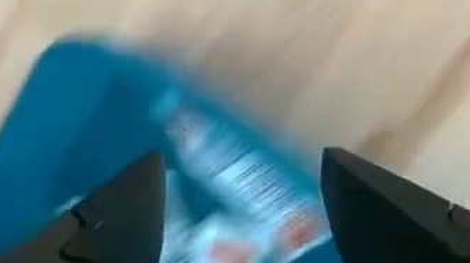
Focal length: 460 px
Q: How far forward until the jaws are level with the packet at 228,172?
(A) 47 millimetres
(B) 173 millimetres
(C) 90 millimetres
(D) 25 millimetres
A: C
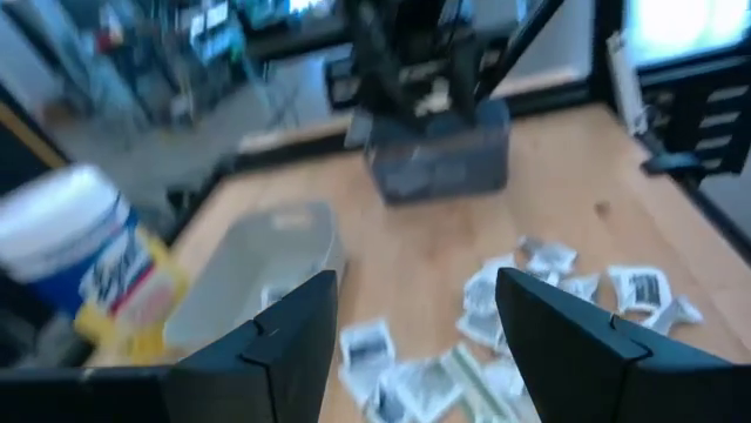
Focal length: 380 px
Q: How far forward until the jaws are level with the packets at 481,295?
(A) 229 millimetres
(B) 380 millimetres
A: A
